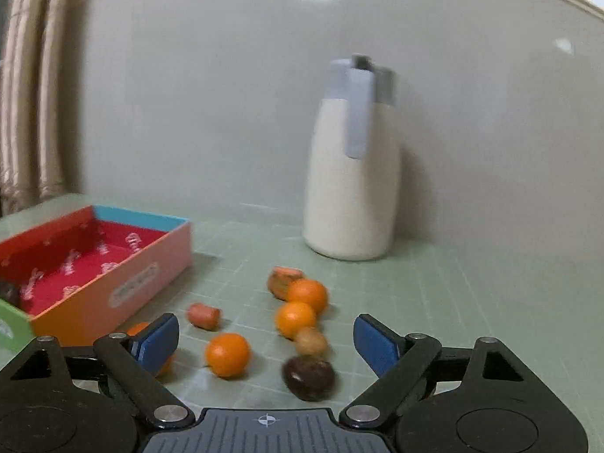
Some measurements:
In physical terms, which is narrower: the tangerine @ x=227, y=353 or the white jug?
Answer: The tangerine.
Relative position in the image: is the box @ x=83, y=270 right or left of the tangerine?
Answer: Left.
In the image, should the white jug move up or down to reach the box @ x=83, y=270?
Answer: Down.
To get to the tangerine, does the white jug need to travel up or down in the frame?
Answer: Down.
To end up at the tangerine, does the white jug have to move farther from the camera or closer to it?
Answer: Closer.
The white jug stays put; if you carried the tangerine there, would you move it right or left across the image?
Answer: Right.
